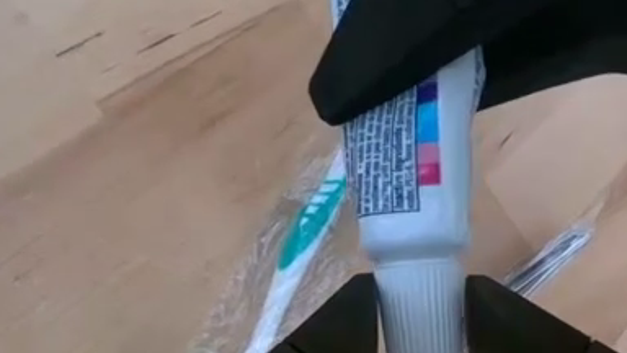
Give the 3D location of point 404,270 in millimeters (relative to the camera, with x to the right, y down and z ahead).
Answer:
(18, 18, 100)

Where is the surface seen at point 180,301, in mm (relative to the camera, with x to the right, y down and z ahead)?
(-38, 37, 158)

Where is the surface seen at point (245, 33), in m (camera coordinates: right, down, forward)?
(-0.021, -0.046, 0.177)

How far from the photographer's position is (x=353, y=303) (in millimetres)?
89

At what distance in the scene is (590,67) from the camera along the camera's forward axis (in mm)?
108

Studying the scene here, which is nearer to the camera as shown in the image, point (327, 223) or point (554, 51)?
point (554, 51)

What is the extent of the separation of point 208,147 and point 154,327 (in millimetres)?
55

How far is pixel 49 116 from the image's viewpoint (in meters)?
0.16

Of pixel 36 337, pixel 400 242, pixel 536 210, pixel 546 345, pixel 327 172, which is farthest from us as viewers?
pixel 536 210

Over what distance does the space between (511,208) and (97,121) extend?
0.479 ft

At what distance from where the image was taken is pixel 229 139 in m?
0.17

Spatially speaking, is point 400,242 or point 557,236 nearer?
point 400,242

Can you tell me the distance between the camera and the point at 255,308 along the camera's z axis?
16.4cm

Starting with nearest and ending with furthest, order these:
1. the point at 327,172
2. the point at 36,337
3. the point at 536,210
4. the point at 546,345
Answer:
1. the point at 546,345
2. the point at 36,337
3. the point at 327,172
4. the point at 536,210

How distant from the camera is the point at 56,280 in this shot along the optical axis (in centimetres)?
15.0

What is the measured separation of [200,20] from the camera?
0.17 m

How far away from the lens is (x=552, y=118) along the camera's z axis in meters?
0.21

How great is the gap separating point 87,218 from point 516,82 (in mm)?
119

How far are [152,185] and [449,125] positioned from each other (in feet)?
0.32

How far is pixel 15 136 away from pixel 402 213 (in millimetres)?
112

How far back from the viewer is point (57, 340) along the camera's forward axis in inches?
5.82

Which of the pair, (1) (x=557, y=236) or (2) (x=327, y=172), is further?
(1) (x=557, y=236)
